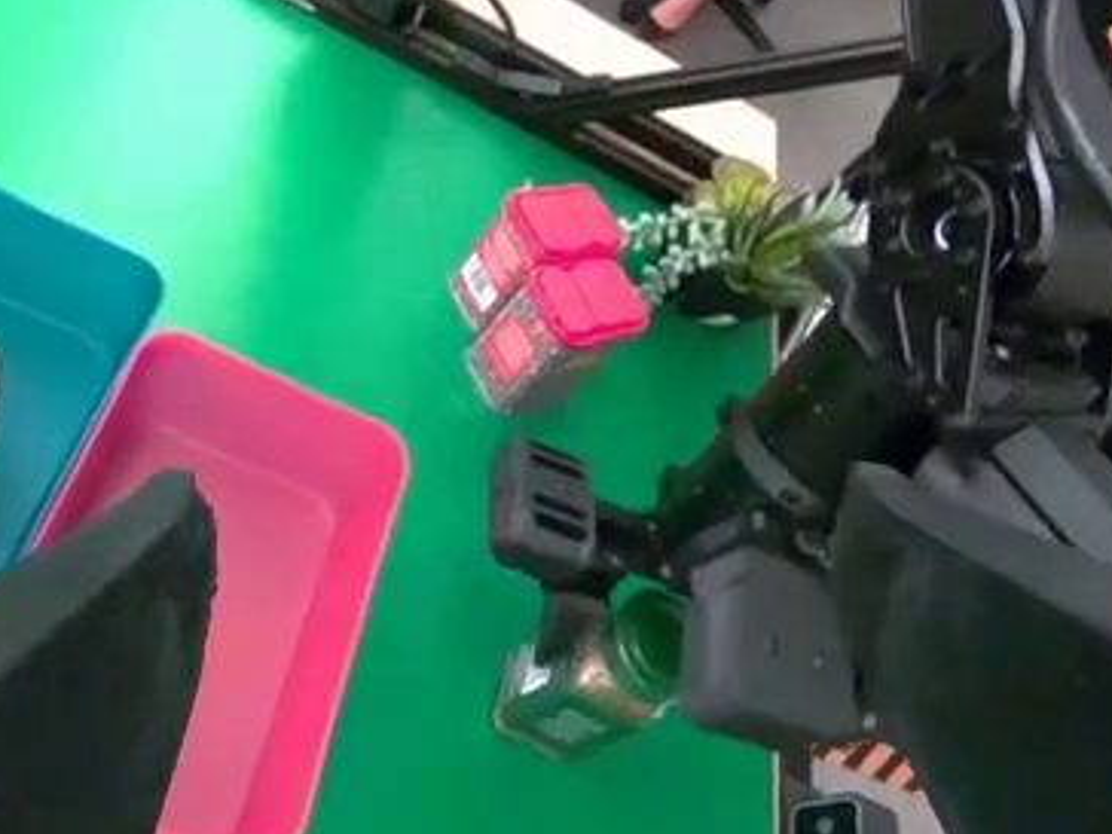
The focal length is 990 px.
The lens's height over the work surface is 43 centimetres.
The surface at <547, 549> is 15 centimetres above the work surface.
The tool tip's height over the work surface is 34 centimetres.
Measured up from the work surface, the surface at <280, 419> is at 5 centimetres.
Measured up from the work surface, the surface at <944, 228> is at 30 centimetres.
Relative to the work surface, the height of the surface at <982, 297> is 30 centimetres.
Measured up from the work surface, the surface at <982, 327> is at 29 centimetres.
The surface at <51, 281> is 3 centimetres above the work surface.
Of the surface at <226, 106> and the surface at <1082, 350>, the surface at <226, 106> is lower.
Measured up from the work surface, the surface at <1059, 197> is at 32 centimetres.
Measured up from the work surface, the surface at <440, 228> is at 0 centimetres.
